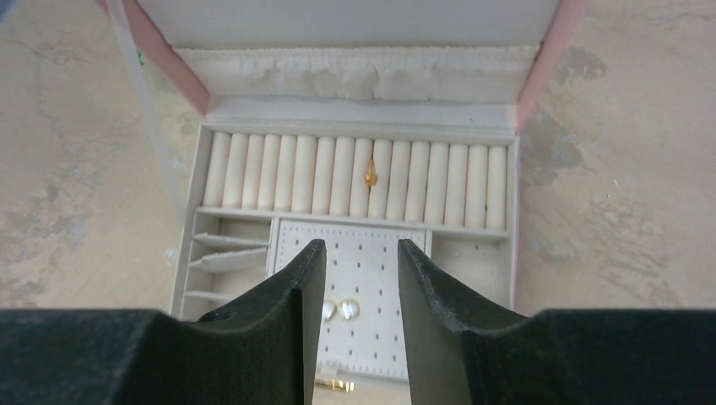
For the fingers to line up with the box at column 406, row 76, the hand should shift 2.7 cm to the right.
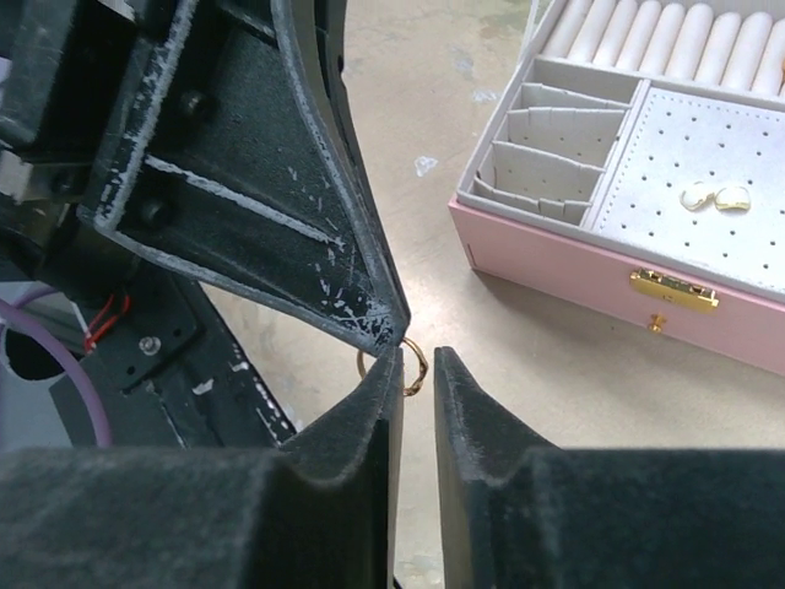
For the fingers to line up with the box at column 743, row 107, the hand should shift 15.8 cm to the right.
